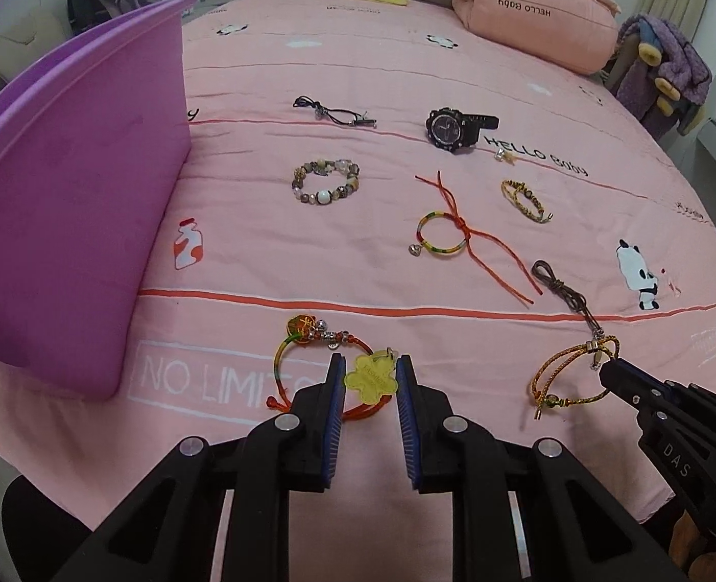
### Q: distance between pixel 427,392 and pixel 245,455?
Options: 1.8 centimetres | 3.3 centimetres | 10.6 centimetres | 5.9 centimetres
5.9 centimetres

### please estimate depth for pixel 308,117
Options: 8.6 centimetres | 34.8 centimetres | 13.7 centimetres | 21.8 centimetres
34.8 centimetres

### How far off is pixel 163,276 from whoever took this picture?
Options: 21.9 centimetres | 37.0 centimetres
21.9 centimetres

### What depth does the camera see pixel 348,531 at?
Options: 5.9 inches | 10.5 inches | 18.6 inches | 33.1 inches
5.9 inches

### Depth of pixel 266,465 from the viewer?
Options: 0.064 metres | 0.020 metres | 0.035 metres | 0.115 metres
0.064 metres

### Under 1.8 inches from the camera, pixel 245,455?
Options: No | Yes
No

